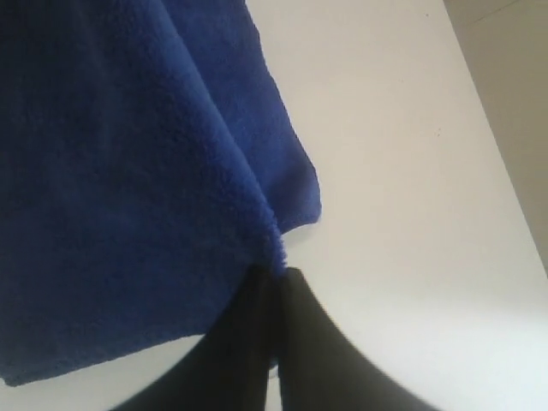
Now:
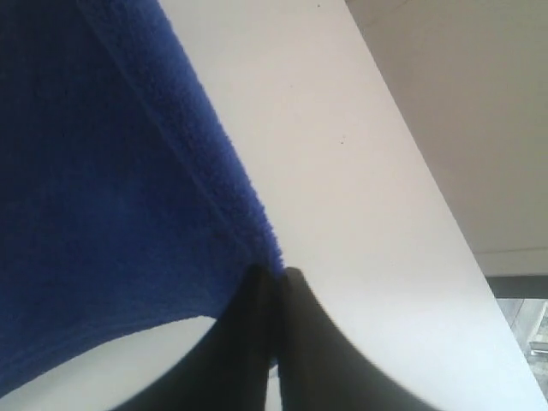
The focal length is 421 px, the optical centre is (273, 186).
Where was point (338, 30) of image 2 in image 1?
[441, 40]
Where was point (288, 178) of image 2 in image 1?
[398, 160]
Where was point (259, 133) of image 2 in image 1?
[377, 119]
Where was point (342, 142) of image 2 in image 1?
[439, 136]
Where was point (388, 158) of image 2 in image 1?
[476, 156]
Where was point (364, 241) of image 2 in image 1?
[453, 224]
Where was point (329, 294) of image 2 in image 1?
[424, 263]
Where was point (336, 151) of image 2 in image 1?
[435, 143]
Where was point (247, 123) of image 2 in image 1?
[370, 110]
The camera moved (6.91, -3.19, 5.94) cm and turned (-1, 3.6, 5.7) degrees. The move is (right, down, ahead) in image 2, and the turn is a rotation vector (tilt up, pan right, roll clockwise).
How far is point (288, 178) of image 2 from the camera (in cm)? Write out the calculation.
Same point in image 1: (398, 160)
Lens distortion: small
Corrected for the turn = (398, 160) rotated by (1, -3.6, -5.7) degrees = (366, 142)
Parallax in x = 366 - 288 = 78 px
Pixels from centre = 366 - 273 = 93 px
Depth = (focal length * move right - pixels from centre * move ahead) / parallax = (421 * 6.91 - 93 * 5.94) / 78 = (2909.11 - 552.42) / 78 = 2356.69 / 78 = 30.2 cm
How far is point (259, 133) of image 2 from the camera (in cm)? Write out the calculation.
Same point in image 1: (377, 119)
Lens distortion: small
Corrected for the turn = (377, 119) rotated by (1, -3.6, -5.7) degrees = (342, 104)
Parallax in x = 342 - 259 = 83 px
Pixels from centre = 342 - 273 = 69 px
Depth = (focal length * move right - pixels from centre * move ahead) / parallax = (421 * 6.91 - 69 * 5.94) / 83 = (2909.11 - 409.86) / 83 = 2499.25 / 83 = 30.1 cm
